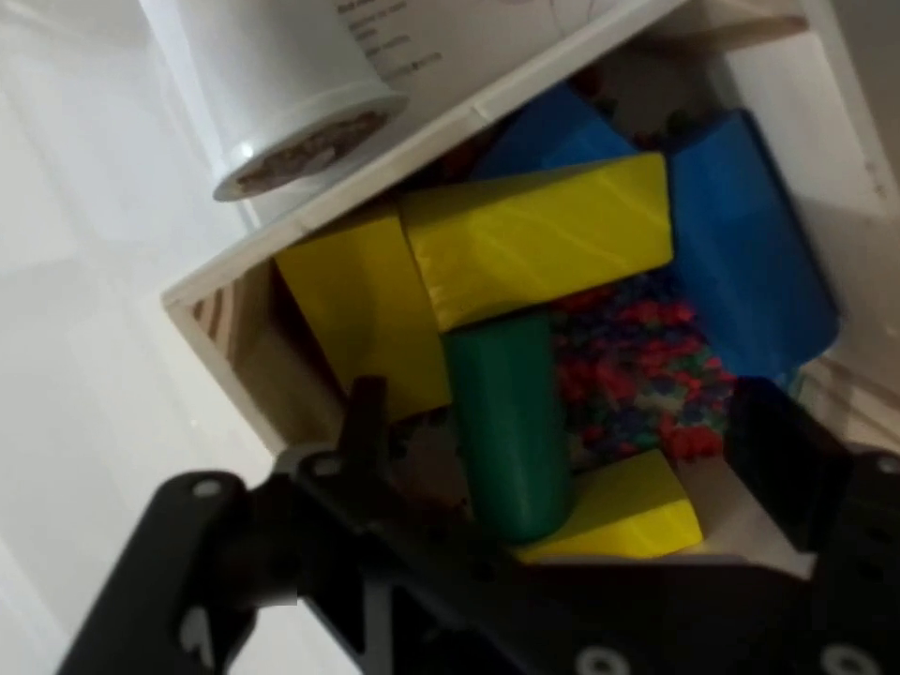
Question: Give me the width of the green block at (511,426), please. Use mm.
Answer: about 28 mm

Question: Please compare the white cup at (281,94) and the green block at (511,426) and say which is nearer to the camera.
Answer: the white cup

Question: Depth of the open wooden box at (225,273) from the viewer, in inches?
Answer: about 5.3 in

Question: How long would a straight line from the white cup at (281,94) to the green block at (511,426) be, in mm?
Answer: about 96 mm

